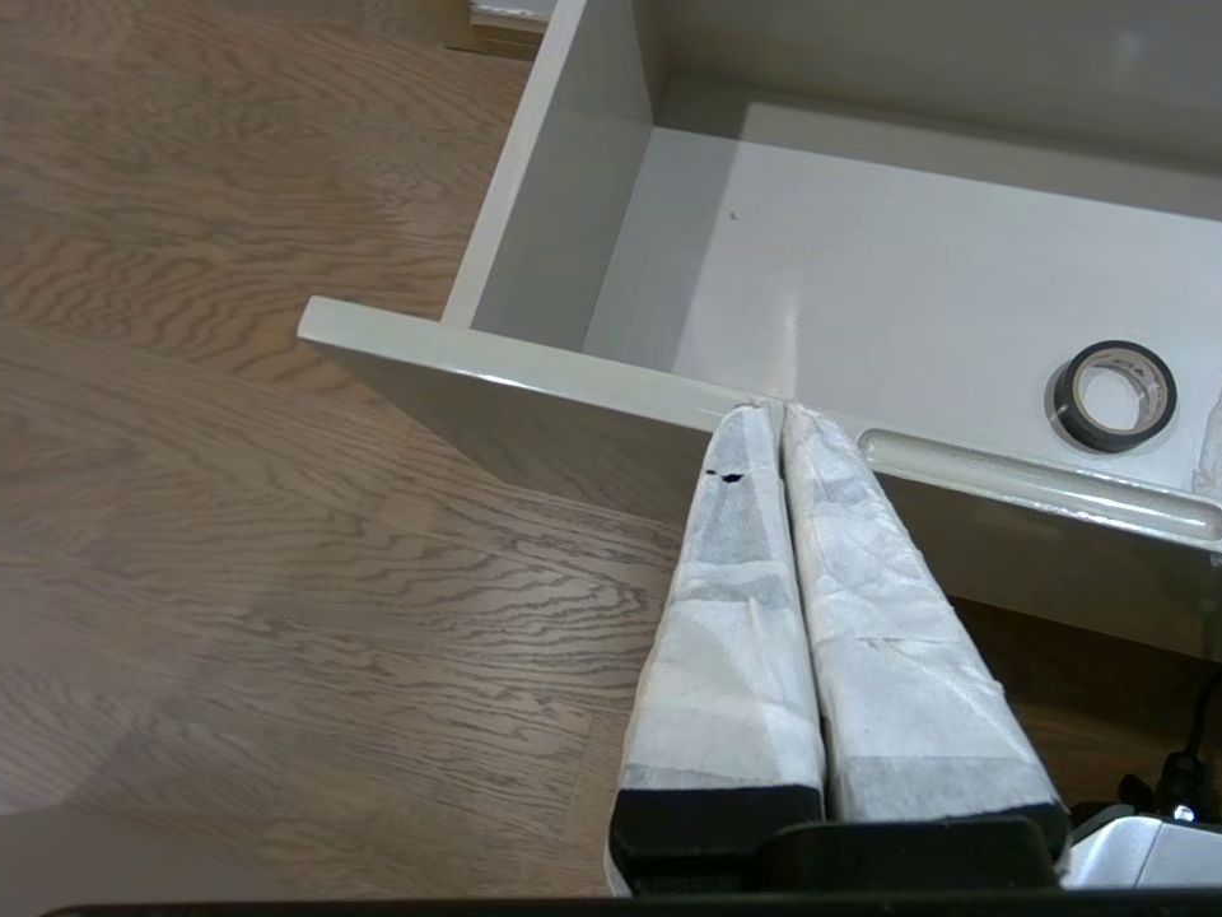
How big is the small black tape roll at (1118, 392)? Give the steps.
True size ~ 7.1 cm
Edges: (1073, 438), (1156, 355)
Apparent size = sqrt((1156 - 1073)**2 + (438 - 355)**2) = 117 px
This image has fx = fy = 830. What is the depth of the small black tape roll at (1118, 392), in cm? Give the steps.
Distance = focal length * true size / apparent size = 830 * 7.1 / 117 = 50.4 cm
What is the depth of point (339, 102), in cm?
110.8
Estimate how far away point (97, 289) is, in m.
1.069
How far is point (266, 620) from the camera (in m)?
0.922
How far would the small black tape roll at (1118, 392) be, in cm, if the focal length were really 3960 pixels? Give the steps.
Distance = focal length * true size / apparent size = 3960 * 7.1 / 117 = 240.3 cm
